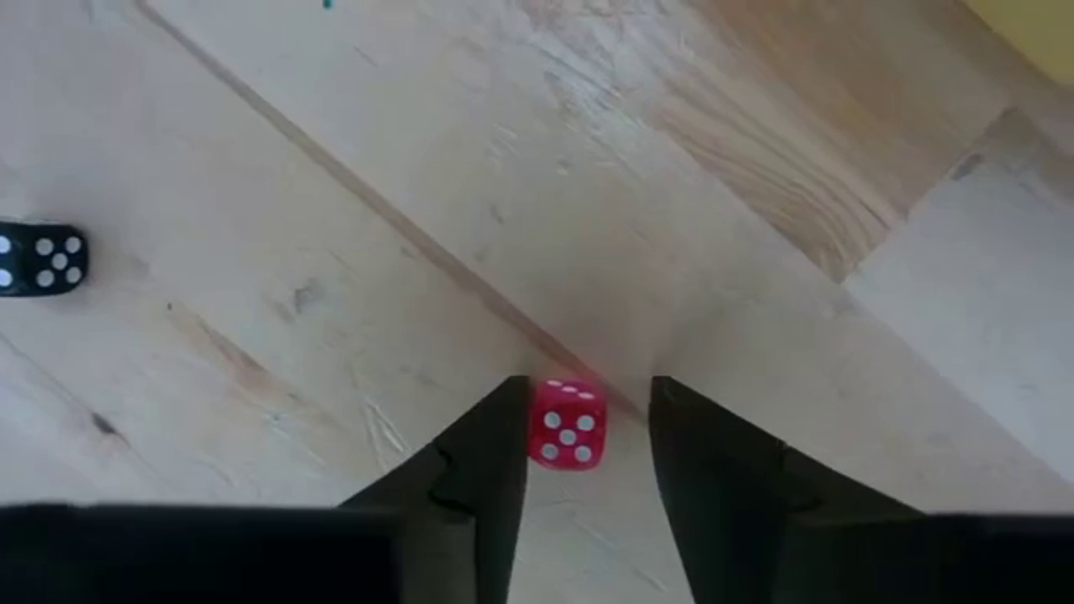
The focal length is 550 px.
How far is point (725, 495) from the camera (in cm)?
7.2
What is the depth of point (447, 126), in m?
0.103
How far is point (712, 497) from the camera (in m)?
0.077
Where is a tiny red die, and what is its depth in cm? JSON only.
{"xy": [569, 425], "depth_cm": 10.7}
